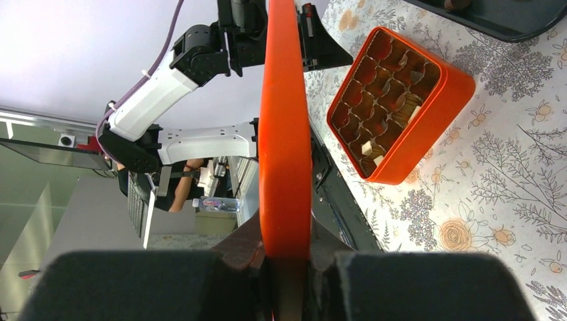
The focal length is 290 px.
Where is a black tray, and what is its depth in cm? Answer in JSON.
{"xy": [513, 20], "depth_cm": 32.1}
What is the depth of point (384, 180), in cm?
41.8
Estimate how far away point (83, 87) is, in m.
0.764
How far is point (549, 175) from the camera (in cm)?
27.3
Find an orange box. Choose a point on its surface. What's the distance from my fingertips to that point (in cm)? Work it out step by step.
Where the fingertips would meet: pixel (284, 199), depth ~ 14.9 cm
Orange box: pixel (404, 93), depth ~ 38.7 cm
Ahead = object depth - fingertip depth = 38.7 - 14.9 = 23.8 cm
Right of the fingertips ~ 16.0 cm
Down from the fingertips ~ -11.2 cm
Total distance = sqrt(ahead**2 + right**2 + down**2) = sqrt(23.8**2 + 16.0**2 + (-11.2)**2) = 30.8 cm
